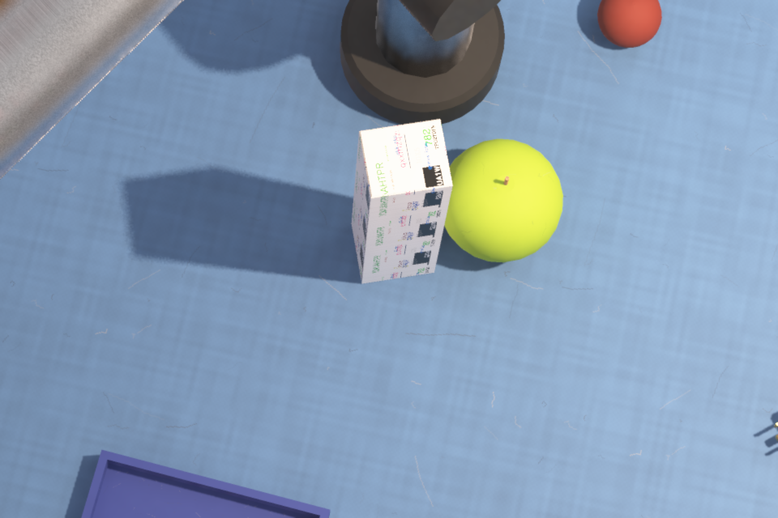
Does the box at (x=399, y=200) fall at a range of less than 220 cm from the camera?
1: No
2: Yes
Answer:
2: Yes
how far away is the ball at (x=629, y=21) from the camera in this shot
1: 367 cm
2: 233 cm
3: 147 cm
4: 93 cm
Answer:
3: 147 cm
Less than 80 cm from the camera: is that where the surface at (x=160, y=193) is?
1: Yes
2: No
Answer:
2: No
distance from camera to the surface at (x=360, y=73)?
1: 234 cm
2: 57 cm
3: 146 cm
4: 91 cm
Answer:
3: 146 cm
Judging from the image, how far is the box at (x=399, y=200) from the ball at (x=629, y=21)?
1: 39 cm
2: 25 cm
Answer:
2: 25 cm
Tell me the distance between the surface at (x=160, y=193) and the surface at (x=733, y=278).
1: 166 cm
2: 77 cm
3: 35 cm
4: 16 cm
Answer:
3: 35 cm
